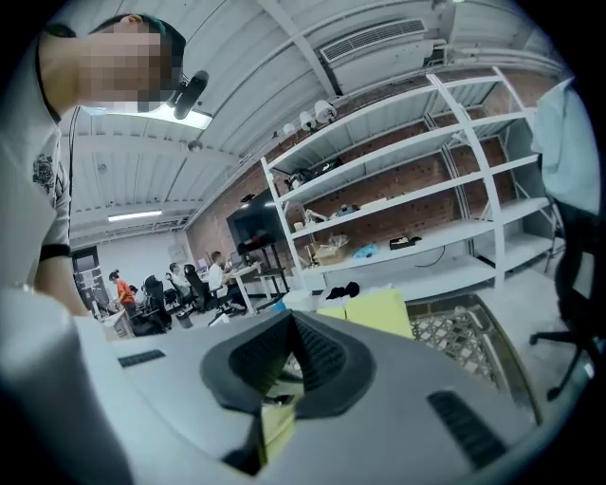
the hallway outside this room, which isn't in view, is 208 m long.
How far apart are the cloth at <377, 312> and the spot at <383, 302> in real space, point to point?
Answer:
Around 0.04 m.
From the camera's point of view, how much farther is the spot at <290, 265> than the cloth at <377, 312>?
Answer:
Around 1.99 m.
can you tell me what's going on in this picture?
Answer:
a fisheye view from a gripper shows a workshop-style office with white shelves along a brick wall, people at desks in the background, and a person with a blurred face close by on the left.
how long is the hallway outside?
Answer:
208 m
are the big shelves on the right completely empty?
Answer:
no, they have some items on them
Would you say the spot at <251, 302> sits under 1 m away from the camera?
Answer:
No.
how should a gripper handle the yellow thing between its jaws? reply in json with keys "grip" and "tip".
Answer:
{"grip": "gentle pinch", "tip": "close the jaws slowly and lift straight up so it doesn't slip or get crushed"}
